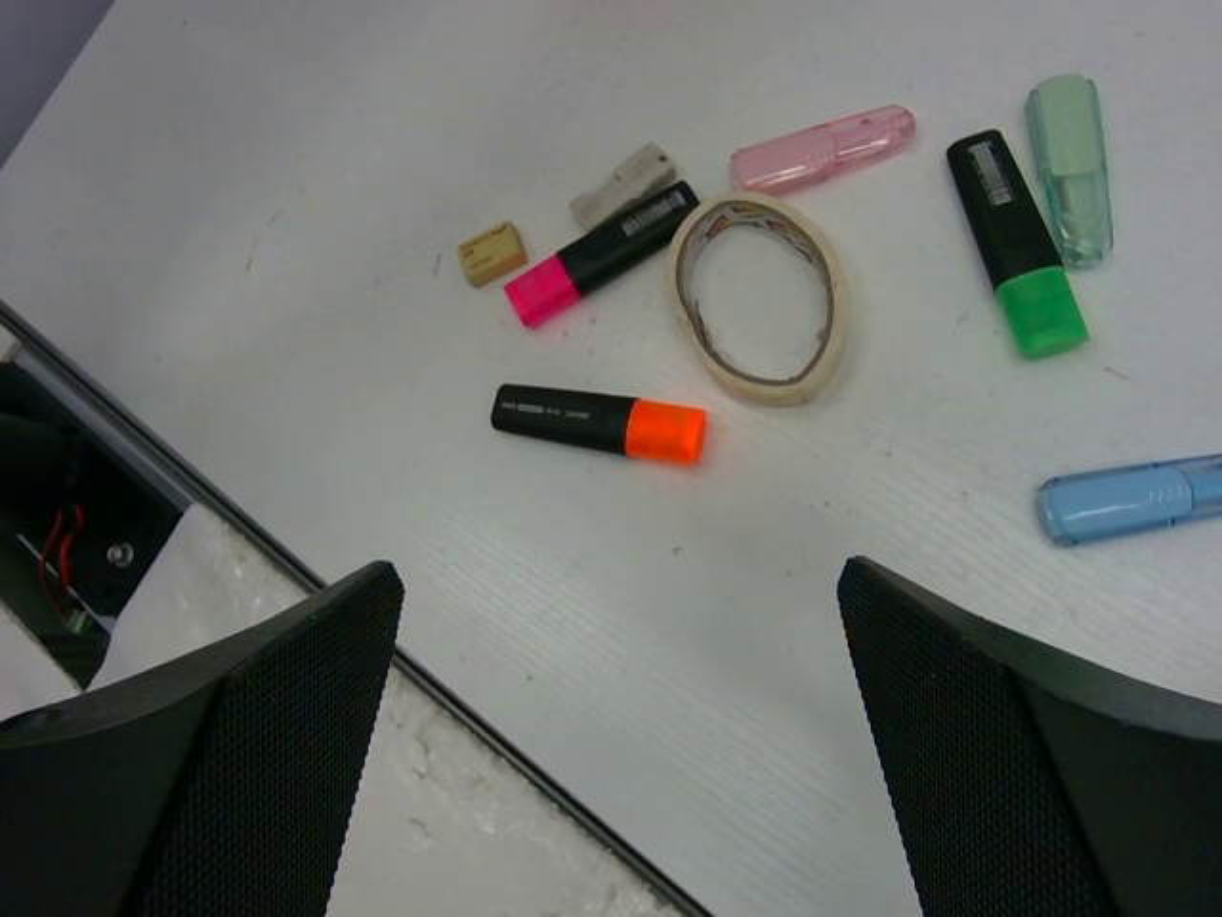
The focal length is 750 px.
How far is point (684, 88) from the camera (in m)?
0.39
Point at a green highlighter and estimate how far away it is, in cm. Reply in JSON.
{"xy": [1024, 266], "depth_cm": 30.5}
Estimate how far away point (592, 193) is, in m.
0.38
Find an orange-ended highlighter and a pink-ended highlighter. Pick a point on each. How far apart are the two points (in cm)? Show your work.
Orange-ended highlighter: pixel (634, 428), depth ≈ 33.9 cm
Pink-ended highlighter: pixel (774, 167), depth ≈ 35.2 cm
Offset across the image ≈ 14.0 cm
Depth offset = 35.2 - 33.9 = 1.3 cm
Distance = √(offset across the image² + depth offset²) = √(14.0² + 1.3²) = 14.1 cm
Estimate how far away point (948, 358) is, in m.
0.32
